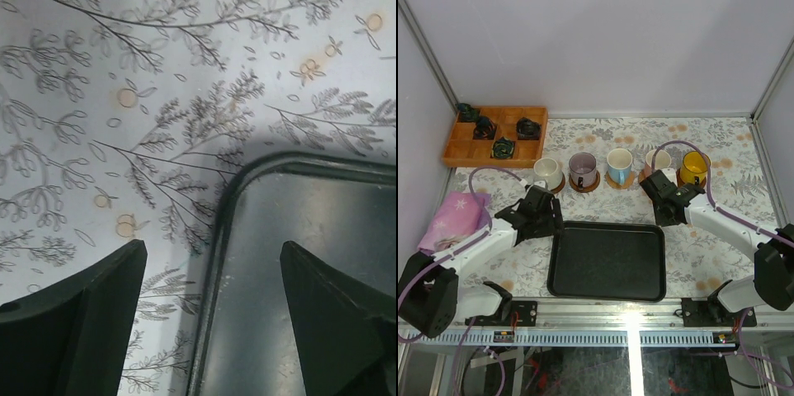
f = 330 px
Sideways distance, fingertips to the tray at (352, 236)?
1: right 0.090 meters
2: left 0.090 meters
1

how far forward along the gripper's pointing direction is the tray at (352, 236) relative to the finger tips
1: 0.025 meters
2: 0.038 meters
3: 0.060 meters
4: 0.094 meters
2

